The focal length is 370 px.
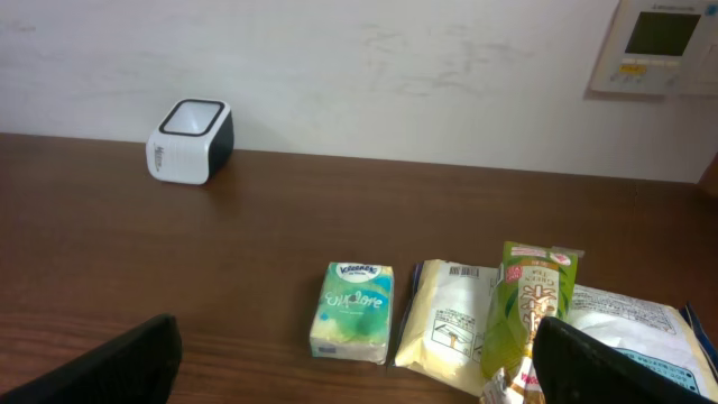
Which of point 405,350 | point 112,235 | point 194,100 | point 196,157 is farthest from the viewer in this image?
point 194,100

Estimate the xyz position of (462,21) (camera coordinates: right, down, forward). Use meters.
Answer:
(0.154, -0.256, 0.519)

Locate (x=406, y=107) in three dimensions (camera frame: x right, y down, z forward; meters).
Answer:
(0.082, -0.150, 0.586)

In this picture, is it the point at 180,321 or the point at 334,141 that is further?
the point at 334,141

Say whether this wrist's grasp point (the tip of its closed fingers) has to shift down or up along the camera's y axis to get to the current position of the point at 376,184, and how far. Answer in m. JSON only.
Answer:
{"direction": "up", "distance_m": 0.059}

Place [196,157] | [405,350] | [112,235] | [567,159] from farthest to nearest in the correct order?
[567,159], [196,157], [112,235], [405,350]

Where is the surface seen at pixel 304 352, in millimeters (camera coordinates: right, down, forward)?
(-40, 120, 286)

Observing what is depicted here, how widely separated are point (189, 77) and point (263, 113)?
12.7 cm

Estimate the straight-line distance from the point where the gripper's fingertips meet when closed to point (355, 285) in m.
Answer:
0.183

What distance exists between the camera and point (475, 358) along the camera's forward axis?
25.8cm

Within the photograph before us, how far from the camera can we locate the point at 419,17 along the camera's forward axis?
1.705 ft

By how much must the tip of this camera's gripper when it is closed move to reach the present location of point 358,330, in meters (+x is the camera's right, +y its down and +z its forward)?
(0.002, 0.053, 0.152)

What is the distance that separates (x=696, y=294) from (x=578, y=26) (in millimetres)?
374

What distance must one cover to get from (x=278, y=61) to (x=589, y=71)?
471mm

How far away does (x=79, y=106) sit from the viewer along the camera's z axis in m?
0.613

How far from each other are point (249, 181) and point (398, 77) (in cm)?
27.6

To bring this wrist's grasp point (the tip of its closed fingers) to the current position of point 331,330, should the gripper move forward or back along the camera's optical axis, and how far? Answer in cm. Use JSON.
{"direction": "forward", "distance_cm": 15.2}

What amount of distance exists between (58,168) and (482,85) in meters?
0.651

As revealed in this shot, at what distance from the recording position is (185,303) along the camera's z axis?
323mm

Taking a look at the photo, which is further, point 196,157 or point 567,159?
point 567,159

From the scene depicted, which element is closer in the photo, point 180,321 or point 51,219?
point 180,321

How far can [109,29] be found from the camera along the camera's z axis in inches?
21.66

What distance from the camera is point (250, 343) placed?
11.45 inches

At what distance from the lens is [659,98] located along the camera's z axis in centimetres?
55.6

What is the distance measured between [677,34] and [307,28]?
20.44 inches

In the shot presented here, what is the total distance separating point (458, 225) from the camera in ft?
1.524

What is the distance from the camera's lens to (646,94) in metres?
0.553
